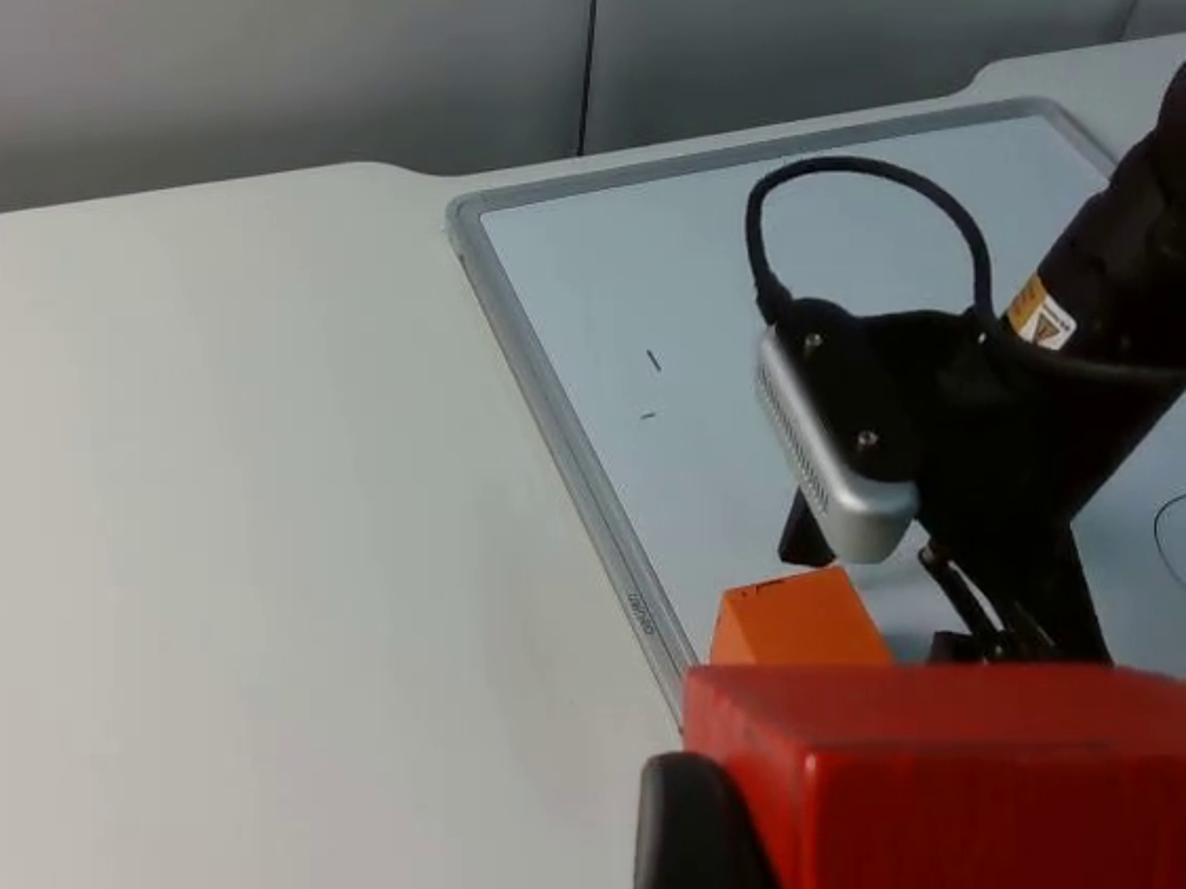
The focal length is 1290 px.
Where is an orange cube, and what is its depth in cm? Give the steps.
Location: (799, 624)
Opposite edges: (717, 618), (871, 618)
Apparent span = 871 - 717 = 154 px
Actual span ≈ 5.7 cm
Depth = focal length · actual span / apparent span = 1290 · 5.7 / 154 = 47.7 cm
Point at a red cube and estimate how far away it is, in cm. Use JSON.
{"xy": [932, 788], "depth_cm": 9.9}
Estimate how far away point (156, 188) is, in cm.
81.4
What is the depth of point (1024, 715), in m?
0.116
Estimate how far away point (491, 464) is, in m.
0.613
